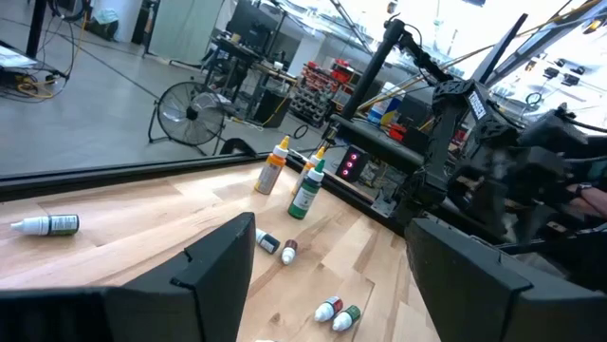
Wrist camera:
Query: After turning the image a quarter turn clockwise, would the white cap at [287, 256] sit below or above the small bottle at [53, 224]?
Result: Below
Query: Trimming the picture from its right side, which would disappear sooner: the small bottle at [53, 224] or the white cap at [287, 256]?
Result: The white cap
